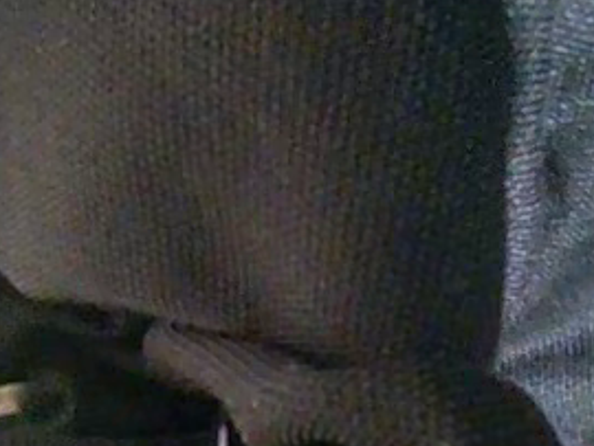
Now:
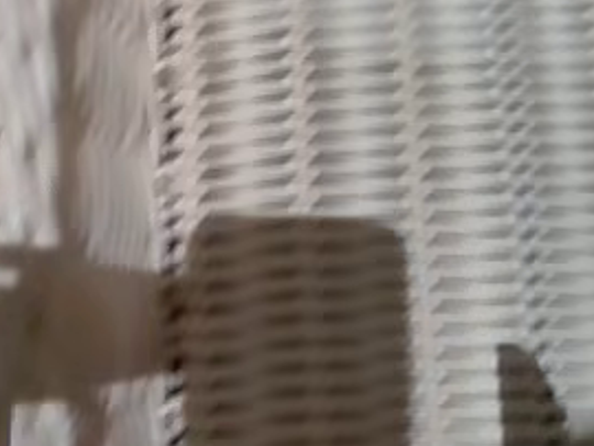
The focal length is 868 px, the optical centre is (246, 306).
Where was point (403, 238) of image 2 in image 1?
out of view
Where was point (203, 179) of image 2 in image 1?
out of view
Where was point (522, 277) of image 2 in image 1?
out of view
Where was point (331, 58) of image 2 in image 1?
out of view
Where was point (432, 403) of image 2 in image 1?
out of view
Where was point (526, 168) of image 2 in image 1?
out of view
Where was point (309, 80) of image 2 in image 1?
out of view
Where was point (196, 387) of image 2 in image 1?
out of view
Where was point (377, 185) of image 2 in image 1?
out of view
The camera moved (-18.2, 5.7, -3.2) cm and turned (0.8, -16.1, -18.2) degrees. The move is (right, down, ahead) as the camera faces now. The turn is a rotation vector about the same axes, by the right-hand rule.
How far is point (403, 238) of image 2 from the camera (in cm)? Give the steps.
Match in image 1: out of view, so can't triangulate
Depth by eye ≈ 19.5 cm
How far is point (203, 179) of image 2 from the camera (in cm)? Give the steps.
Match in image 1: out of view, so can't triangulate
Depth by eye ≈ 19.1 cm
